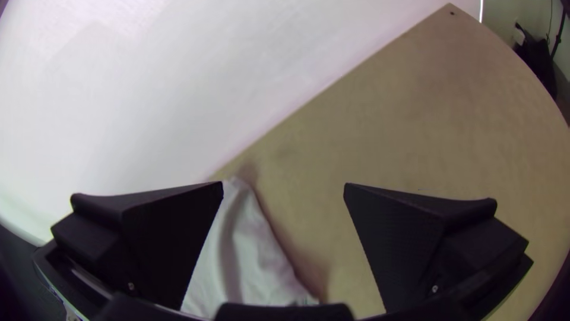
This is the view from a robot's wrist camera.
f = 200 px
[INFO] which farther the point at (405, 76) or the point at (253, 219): The point at (253, 219)
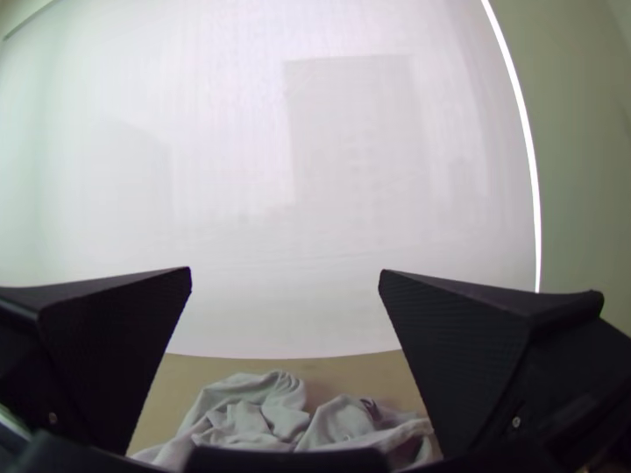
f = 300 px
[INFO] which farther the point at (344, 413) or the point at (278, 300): The point at (278, 300)
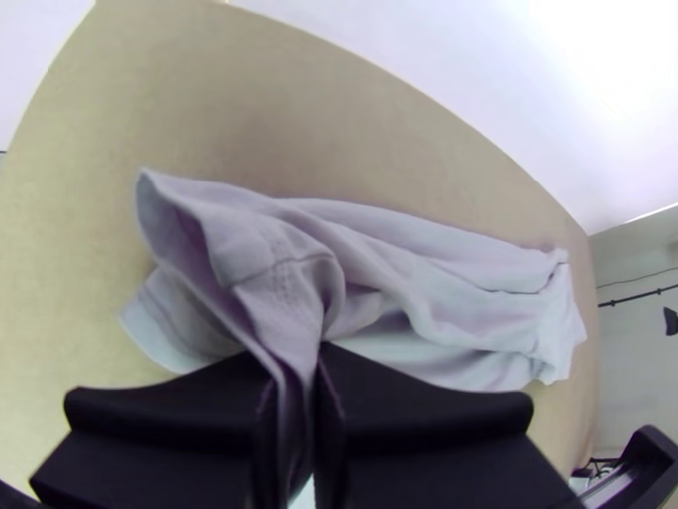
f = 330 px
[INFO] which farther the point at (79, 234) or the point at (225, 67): The point at (225, 67)
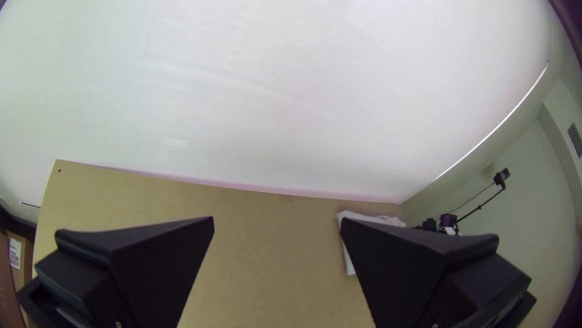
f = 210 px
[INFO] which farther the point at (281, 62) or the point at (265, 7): The point at (281, 62)
